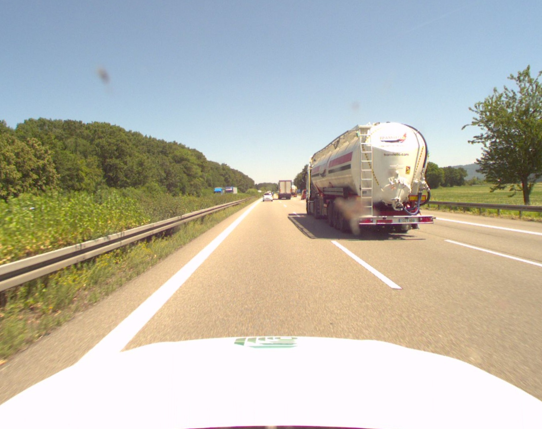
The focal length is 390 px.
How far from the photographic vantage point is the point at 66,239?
19.8ft

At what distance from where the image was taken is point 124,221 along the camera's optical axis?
8289 mm

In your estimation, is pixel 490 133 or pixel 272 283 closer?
pixel 272 283

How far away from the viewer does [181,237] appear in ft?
40.9

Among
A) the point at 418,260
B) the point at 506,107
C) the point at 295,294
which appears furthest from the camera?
the point at 506,107

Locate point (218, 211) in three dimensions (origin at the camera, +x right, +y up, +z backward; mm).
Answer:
(-3467, 205, -25339)

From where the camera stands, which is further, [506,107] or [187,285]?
[506,107]

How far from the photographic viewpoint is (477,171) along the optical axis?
3296cm

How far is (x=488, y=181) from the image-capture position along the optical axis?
100 feet

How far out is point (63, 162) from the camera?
2916 inches

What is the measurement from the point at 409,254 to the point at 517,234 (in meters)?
6.42

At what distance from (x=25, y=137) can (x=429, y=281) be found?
3077 inches

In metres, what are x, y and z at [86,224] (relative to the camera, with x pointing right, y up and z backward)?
(-3.26, -0.17, -6.77)

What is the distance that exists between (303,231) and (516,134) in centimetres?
2222

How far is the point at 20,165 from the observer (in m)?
57.6

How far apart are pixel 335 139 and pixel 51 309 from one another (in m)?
12.7

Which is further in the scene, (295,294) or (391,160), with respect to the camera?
(391,160)

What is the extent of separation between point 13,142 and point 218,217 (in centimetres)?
5414

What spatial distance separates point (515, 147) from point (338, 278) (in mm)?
29745

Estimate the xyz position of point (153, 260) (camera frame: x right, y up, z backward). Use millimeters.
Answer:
(-2632, -1003, -8699)

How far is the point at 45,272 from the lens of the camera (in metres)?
5.37

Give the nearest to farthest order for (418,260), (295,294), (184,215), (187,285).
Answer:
(295,294) → (187,285) → (418,260) → (184,215)

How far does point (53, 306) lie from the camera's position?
206 inches
